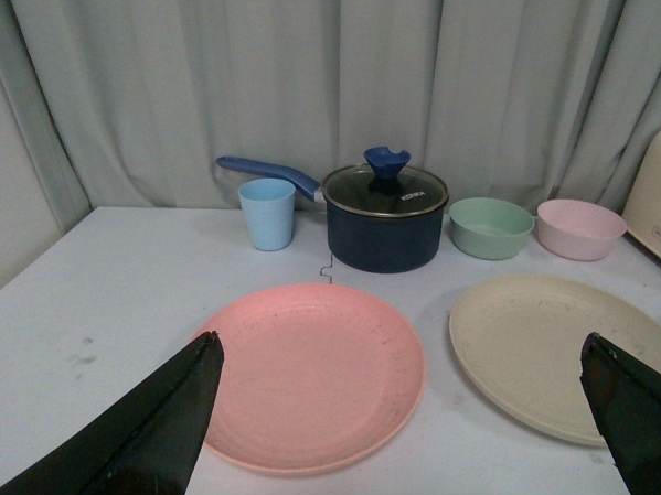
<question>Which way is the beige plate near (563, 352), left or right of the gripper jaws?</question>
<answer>right</answer>
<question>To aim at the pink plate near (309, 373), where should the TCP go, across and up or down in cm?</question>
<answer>5.0 centimetres to the left, 25.1 centimetres down</answer>
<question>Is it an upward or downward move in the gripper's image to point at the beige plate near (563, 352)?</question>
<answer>down</answer>
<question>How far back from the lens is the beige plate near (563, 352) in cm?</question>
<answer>approx. 44.9 centimetres</answer>
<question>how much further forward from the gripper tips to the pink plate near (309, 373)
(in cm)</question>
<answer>approx. 22.7 centimetres</answer>
